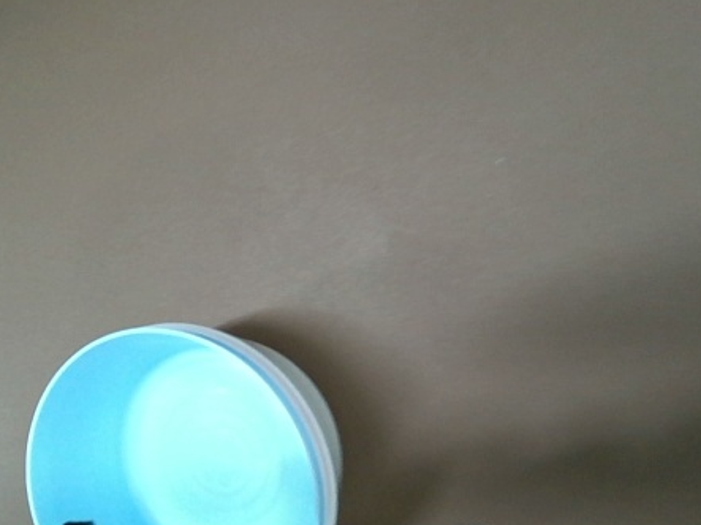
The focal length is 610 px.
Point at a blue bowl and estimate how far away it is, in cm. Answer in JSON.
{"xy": [182, 437], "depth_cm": 26.1}
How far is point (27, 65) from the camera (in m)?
0.297
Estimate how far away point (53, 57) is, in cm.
29.2
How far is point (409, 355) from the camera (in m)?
0.245
